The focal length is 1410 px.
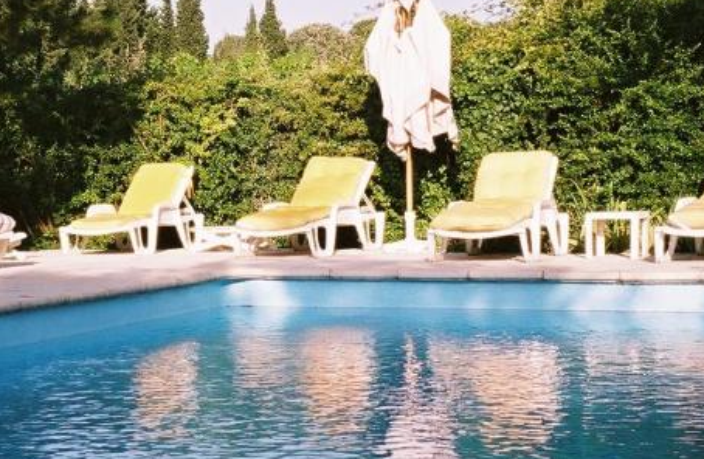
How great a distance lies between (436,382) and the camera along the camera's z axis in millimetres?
7097

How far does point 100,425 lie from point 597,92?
287 inches

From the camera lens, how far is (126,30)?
14.1m

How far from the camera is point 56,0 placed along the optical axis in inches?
491

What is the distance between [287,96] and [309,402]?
24.1ft

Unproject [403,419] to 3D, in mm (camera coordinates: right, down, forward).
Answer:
(225, 827, 6134)

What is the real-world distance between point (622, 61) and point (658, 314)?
11.0 feet

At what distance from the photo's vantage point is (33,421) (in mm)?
6277

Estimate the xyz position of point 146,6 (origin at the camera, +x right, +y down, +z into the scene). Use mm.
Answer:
(-7026, -7600, 48010)

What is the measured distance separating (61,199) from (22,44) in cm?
185

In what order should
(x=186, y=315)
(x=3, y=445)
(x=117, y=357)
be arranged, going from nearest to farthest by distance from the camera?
(x=3, y=445), (x=117, y=357), (x=186, y=315)

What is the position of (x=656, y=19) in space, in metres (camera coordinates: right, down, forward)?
(2.58, -1.78, 12.10)

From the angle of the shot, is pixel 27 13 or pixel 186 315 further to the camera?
pixel 27 13

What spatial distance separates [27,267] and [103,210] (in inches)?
75.3

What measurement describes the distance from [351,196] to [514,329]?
359cm

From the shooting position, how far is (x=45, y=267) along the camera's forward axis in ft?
37.4

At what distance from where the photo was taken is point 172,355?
8.32 m

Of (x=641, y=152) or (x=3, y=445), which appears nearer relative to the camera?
(x=3, y=445)

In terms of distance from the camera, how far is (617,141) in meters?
12.2

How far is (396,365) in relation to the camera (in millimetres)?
7700

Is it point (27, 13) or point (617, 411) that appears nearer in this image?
point (617, 411)

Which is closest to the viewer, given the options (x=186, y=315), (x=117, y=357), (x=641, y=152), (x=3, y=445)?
(x=3, y=445)

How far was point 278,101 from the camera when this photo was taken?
537 inches
